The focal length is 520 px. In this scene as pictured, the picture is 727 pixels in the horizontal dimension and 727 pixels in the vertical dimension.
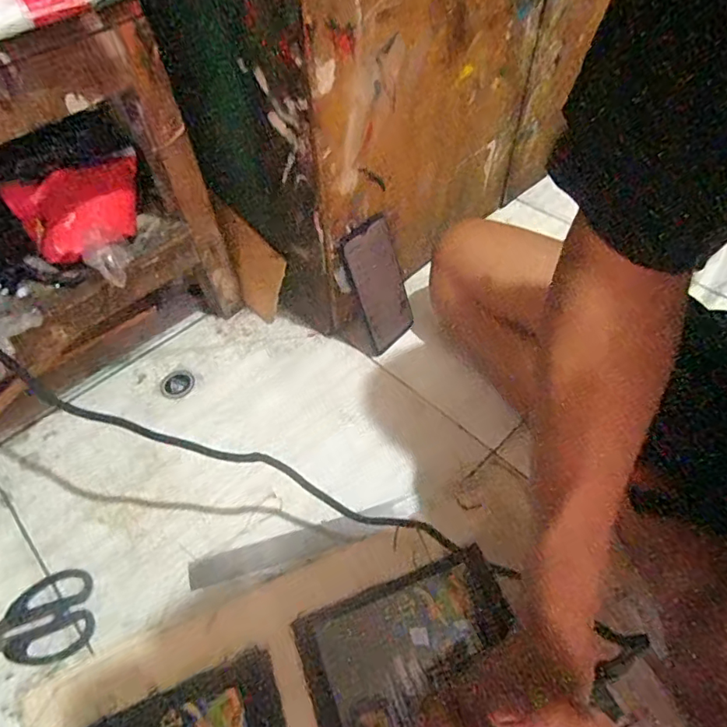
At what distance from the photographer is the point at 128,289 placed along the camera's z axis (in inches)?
21.32

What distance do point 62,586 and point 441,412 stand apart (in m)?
0.399

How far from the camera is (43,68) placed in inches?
15.23

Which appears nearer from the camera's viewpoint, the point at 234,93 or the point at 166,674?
the point at 166,674

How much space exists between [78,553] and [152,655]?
5.47 inches

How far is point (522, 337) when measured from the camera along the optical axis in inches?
19.82

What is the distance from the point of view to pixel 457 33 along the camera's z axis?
1.710 ft

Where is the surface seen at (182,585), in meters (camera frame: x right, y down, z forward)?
(-0.163, 0.200, 0.465)

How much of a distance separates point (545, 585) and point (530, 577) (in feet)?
0.041

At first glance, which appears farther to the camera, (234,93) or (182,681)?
(234,93)

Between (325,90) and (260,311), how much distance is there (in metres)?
0.304

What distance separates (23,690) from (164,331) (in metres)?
0.391

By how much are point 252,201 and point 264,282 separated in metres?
0.106

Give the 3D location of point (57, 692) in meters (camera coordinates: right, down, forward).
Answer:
(-0.237, 0.255, 0.401)

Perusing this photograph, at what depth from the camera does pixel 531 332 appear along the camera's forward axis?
0.501 meters

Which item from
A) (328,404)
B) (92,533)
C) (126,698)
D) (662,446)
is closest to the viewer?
(126,698)

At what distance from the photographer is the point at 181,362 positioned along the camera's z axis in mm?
629

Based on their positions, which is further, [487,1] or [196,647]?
[487,1]

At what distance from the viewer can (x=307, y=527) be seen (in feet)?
1.617

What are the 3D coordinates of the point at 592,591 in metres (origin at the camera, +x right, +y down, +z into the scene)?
(0.181, 0.180, 0.409)

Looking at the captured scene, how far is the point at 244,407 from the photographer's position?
590mm

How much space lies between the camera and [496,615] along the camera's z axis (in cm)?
41.4

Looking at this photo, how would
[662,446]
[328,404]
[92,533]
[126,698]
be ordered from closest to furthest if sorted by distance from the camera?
1. [126,698]
2. [662,446]
3. [92,533]
4. [328,404]
